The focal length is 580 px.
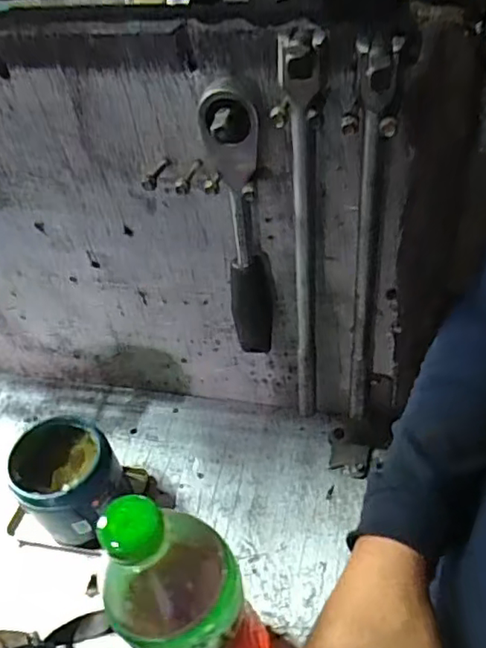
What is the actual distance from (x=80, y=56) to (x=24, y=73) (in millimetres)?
46

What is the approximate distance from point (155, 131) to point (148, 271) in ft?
0.468

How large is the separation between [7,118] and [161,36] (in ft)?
0.481

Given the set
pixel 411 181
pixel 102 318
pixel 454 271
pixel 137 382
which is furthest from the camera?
pixel 137 382

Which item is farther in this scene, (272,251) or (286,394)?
(286,394)

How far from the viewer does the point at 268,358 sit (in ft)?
1.945

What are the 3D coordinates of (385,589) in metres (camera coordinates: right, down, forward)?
(0.081, 0.152, 0.313)

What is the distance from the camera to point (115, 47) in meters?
0.396

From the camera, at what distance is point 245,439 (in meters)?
0.620

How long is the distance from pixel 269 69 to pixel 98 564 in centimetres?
44.9

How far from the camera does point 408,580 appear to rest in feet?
1.034

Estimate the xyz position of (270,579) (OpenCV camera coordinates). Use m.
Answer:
(0.025, 0.235, 0.507)

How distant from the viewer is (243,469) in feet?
1.947

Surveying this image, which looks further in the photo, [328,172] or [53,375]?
[53,375]

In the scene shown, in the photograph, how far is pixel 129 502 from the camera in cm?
27.8

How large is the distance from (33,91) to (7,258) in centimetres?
19.5

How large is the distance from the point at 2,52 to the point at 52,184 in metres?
0.104

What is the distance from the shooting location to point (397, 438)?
0.401 metres

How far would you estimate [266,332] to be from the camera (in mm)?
536

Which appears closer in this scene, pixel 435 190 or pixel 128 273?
pixel 435 190

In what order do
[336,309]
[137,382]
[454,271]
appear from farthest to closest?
[137,382]
[336,309]
[454,271]

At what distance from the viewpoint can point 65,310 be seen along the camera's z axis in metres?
0.619

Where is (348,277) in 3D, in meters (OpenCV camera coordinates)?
(0.088, -0.037, 0.484)
